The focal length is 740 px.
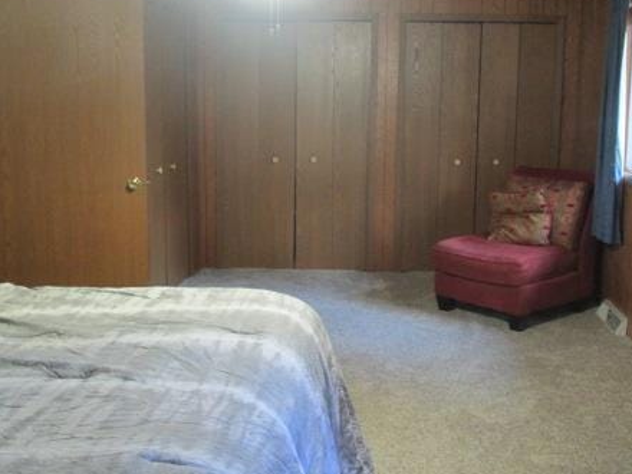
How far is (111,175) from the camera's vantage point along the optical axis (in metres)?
3.71

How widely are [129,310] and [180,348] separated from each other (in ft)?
1.30

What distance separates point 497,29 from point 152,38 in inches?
97.3

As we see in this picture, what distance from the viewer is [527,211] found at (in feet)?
15.1

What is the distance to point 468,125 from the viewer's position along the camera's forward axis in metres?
5.39

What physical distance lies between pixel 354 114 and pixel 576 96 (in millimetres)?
1630

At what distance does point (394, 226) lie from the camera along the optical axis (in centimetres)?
556

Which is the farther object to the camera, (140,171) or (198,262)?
(198,262)

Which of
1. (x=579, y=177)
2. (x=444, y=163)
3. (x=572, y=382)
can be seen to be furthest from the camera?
(x=444, y=163)

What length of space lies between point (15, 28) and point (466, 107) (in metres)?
3.10

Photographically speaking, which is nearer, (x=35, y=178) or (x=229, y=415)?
(x=229, y=415)

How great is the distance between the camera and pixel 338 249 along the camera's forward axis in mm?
5650

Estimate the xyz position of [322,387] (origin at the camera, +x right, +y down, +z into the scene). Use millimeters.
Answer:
(19, 404, 2009)

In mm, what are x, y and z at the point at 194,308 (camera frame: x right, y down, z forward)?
(-350, 205, 2177)

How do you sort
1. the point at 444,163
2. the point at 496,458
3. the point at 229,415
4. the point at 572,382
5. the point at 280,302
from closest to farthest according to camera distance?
the point at 229,415 < the point at 280,302 < the point at 496,458 < the point at 572,382 < the point at 444,163

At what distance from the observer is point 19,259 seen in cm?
381

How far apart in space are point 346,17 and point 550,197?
6.54 ft

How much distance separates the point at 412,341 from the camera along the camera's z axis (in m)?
4.05

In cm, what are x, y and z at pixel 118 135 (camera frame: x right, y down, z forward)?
(-97, -50, 369)

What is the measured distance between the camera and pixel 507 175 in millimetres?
5417

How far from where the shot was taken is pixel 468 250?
14.5 feet

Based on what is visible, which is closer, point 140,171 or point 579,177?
point 140,171

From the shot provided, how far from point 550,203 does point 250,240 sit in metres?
2.29
